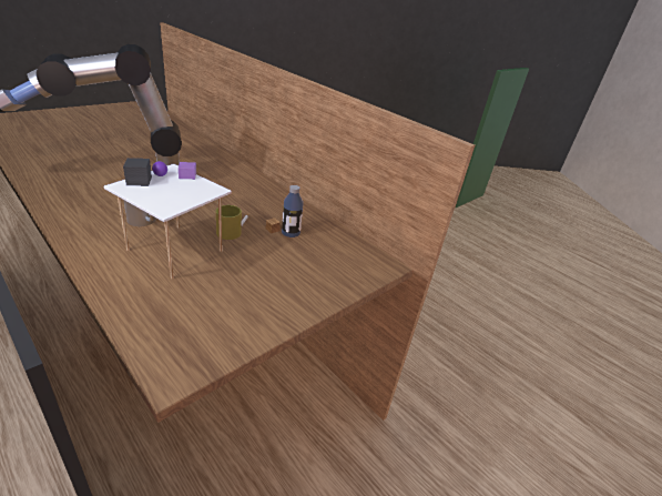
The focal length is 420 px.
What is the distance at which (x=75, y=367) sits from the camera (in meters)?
1.82

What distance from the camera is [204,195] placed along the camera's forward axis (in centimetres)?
108.4

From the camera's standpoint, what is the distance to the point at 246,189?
1.57m

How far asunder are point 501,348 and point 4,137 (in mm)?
2485

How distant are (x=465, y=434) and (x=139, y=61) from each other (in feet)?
6.04

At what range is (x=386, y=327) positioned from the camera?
62.68 inches

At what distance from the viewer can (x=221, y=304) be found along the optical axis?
104.3 centimetres

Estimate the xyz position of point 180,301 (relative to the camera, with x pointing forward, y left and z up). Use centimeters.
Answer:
(103.5, 37.1, -13.1)

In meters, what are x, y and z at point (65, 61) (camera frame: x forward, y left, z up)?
(1.225, 0.776, 0.546)

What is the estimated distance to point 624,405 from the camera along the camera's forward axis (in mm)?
2022

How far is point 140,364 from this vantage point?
2.850 ft

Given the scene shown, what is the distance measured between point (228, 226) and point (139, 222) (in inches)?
10.89

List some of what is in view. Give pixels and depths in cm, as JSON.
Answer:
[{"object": "mug", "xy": [231, 223], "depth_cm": 124.9}, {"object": "bottle", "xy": [292, 213], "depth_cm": 128.4}, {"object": "cube", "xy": [138, 172], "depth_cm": 106.2}]

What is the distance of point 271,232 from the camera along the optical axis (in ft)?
4.38

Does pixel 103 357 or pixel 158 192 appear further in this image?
pixel 103 357

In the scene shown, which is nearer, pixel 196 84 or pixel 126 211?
pixel 126 211

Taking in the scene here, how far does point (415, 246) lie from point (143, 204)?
813 mm

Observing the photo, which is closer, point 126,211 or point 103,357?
point 126,211
